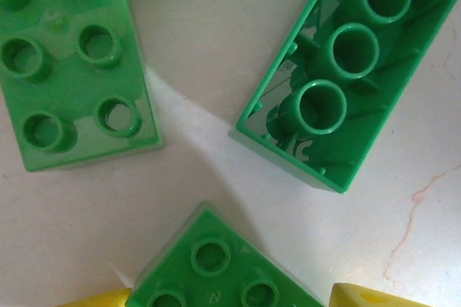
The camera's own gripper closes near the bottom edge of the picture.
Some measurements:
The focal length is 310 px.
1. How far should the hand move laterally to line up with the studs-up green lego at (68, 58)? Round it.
Left by 0.04 m.
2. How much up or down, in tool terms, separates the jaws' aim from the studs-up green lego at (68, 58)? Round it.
Up by 0.07 m.
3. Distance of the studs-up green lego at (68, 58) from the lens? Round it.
0.07 m.
